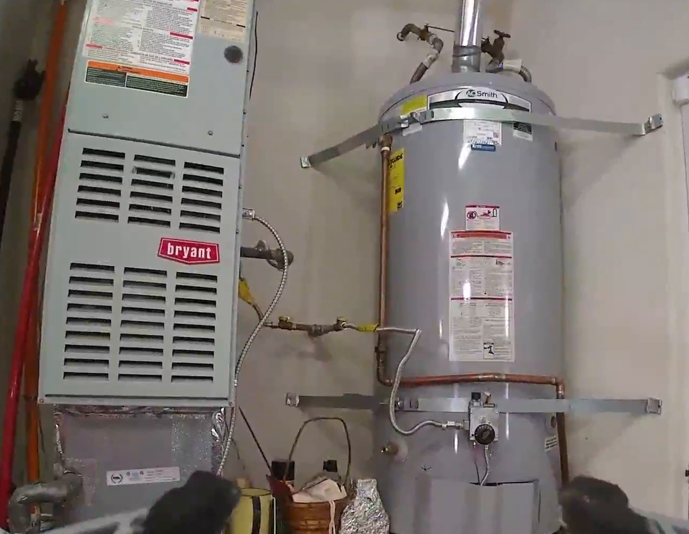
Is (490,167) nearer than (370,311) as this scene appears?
Yes

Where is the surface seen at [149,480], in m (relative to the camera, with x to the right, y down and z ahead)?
(-0.435, 0.454, 1.079)

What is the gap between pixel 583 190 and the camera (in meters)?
1.739

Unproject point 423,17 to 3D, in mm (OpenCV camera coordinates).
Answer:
(335, -1110, 2347)

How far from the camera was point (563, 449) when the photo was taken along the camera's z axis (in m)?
1.477

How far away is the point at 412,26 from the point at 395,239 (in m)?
1.132

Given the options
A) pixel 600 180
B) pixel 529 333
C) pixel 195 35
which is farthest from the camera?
pixel 600 180

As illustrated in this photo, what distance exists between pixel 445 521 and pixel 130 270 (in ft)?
3.240

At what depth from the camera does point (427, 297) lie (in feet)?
4.924

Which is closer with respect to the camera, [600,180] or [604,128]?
[604,128]

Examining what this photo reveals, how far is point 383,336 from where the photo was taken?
154.4 cm

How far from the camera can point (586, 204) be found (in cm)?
171.7

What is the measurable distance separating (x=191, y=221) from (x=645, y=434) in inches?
52.58

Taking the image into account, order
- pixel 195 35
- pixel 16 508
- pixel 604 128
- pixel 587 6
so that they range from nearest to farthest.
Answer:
1. pixel 16 508
2. pixel 195 35
3. pixel 604 128
4. pixel 587 6

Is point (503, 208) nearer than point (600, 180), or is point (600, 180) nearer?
point (503, 208)

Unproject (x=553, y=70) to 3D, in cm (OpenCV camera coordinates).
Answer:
(79.7, -78.0, 199.8)

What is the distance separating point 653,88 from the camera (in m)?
1.535

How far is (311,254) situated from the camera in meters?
1.948

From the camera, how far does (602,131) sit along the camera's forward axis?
1.598 meters

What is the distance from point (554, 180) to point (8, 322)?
5.524 feet

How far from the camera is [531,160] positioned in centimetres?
158.5

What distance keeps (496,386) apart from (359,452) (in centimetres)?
53.9

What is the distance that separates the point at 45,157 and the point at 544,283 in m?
1.546
